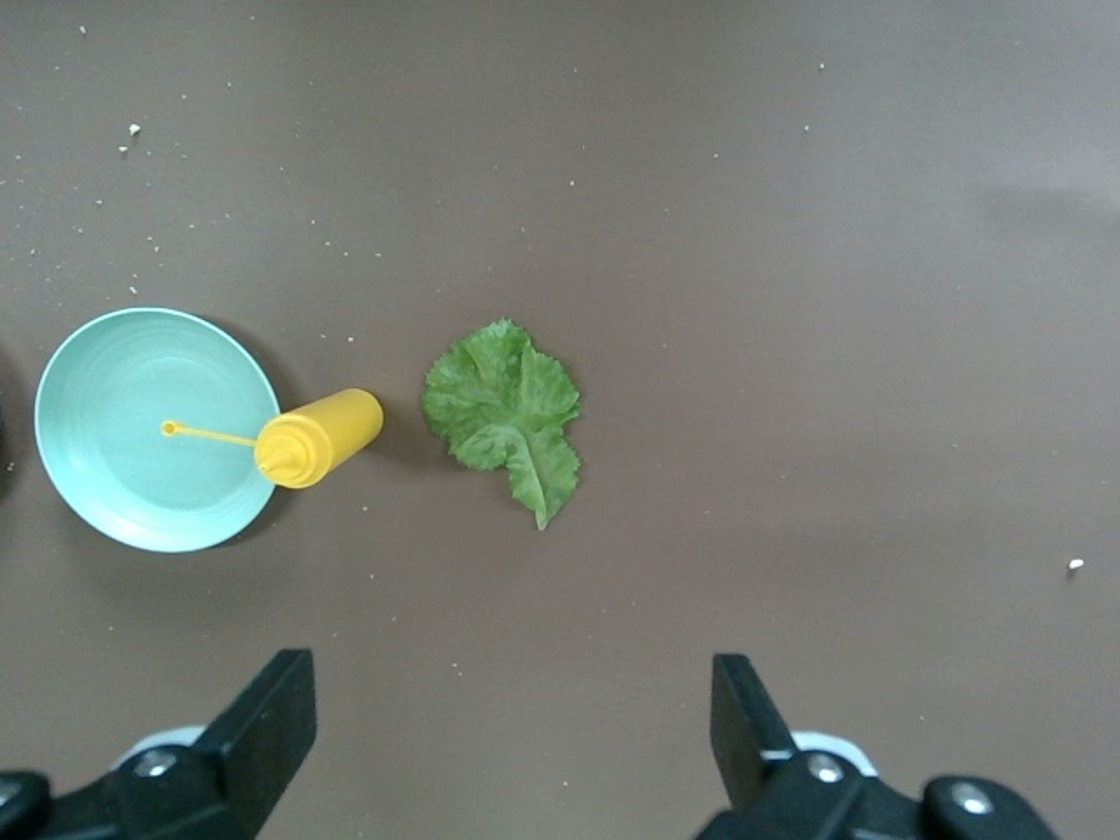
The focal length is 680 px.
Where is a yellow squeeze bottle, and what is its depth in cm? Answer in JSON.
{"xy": [305, 441], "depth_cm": 41.0}
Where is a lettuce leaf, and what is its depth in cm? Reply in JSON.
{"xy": [499, 401], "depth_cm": 54.7}
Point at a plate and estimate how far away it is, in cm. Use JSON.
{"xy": [137, 368], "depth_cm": 54.6}
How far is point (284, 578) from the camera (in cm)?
58.3
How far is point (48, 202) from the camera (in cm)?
53.1
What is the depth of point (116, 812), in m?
0.096
